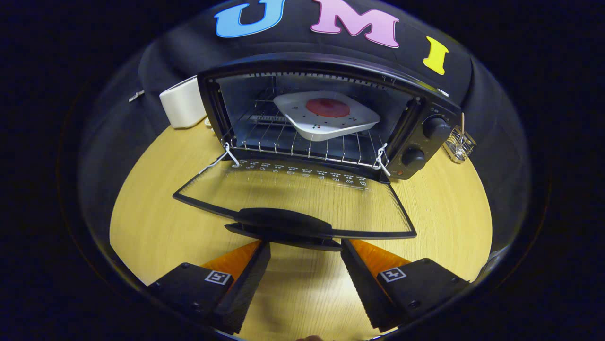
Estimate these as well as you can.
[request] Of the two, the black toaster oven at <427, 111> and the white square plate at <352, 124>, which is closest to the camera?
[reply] The black toaster oven.
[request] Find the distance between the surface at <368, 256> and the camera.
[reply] ~10.4 cm.
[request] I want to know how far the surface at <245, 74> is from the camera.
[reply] ~11.9 cm.
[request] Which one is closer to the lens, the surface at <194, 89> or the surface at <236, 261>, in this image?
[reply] The surface at <236, 261>.
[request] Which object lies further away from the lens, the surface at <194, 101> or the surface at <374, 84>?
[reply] The surface at <194, 101>.
